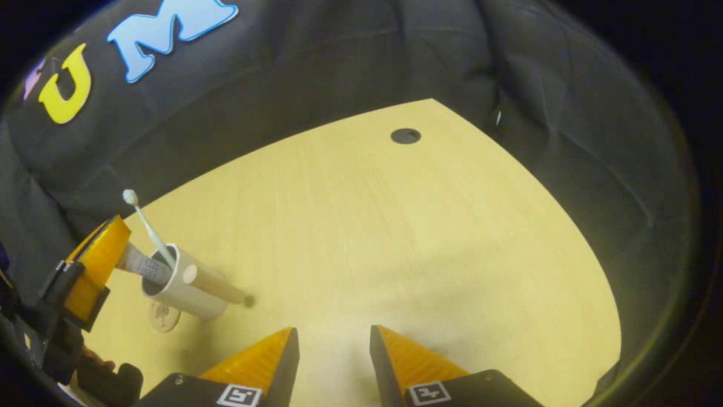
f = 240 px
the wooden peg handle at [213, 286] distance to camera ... 185 mm
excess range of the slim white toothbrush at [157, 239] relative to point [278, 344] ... 83 mm
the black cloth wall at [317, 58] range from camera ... 443 mm
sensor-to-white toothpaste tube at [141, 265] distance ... 157 mm
